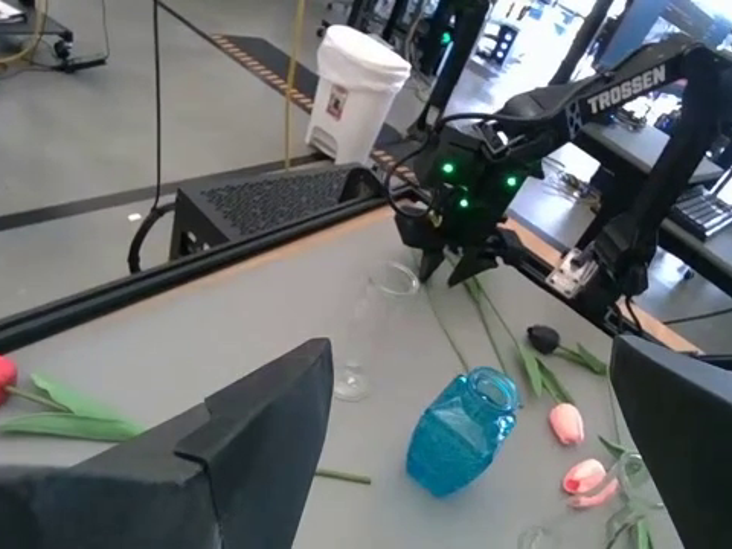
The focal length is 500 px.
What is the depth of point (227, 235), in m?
1.021
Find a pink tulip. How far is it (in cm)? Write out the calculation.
Position in the image: (563, 418)
Edge pixels: (566, 404), (566, 444)
Apparent size = 444 - 404 = 40 px
Actual size ≈ 4.5 cm
Distance = focal length * actual size / apparent size = 500 * 4.5 / 40 = 56.2 cm
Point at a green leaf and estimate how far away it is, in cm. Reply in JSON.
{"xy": [55, 424], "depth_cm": 35.9}
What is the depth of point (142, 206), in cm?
180.9
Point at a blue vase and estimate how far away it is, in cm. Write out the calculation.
Position in the image: (465, 426)
Edge pixels: (433, 404), (494, 455)
Apparent size = sqrt((494 - 433)^2 + (455 - 404)^2) = 80 px
Actual size ≈ 6.2 cm
Distance = focal length * actual size / apparent size = 500 * 6.2 / 80 = 38.8 cm
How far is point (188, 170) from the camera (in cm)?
210.2
